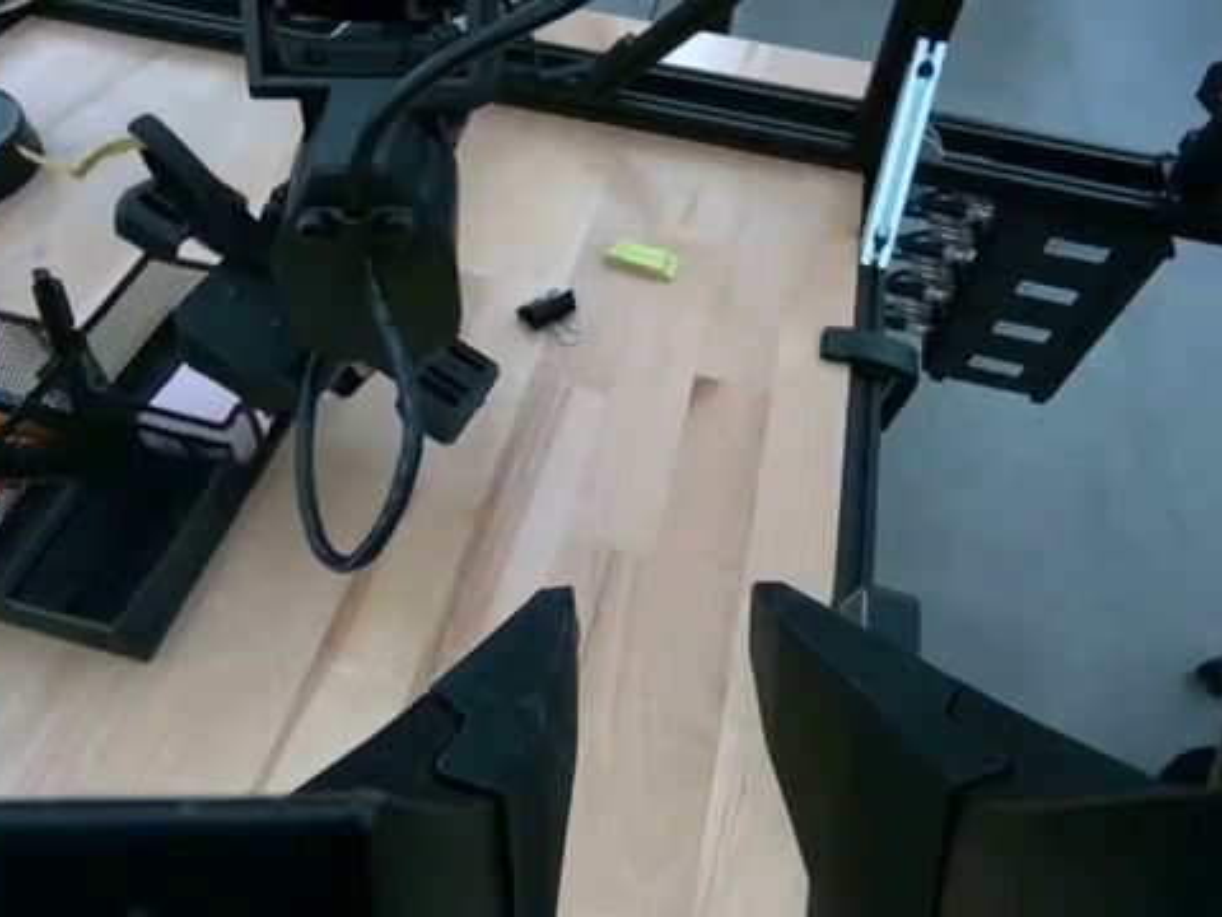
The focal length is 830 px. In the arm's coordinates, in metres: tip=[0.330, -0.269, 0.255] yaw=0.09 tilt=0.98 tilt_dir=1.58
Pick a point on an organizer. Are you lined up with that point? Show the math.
Organizer: pixel (70, 556)
Spot straight below the gripper: (532, 911)
Gap right in the picture ≈ -0.228 m
Gap up in the picture ≈ 0.147 m
Picture right, in the arm's axes = (cos(yaw), sin(yaw)) = (cos(0.09), sin(0.09)) = (0.996, 0.090)
Picture up, in the arm's axes = (-sin(yaw), cos(yaw)) = (-0.090, 0.996)
Move = gap right × picture right + gap up × picture up = -0.228 × (0.996, 0.090) + 0.147 × (-0.090, 0.996) = (-0.240, 0.126) m
Target = tip + move = (0.330, -0.269) + (-0.240, 0.126) = (0.090, -0.143) m
Length of the move = √((-0.240)² + 0.126²) = 0.271 m
Lined up (within 0.02 m)? 0.271 ≥ 0.02, so no
